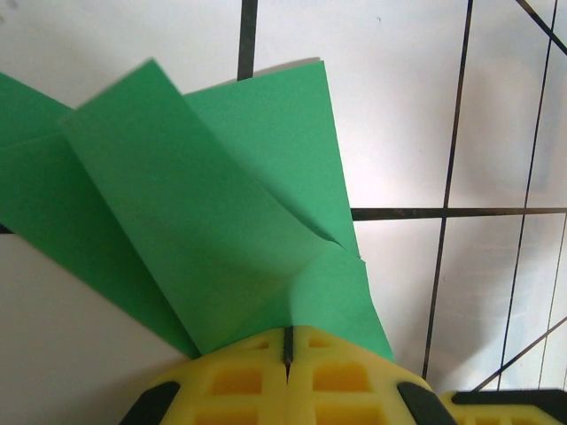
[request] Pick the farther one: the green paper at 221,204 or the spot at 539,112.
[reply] the spot at 539,112
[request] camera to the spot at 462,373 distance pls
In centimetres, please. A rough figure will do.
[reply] approx. 18 cm
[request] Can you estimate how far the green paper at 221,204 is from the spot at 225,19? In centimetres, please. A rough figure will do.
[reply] approx. 4 cm
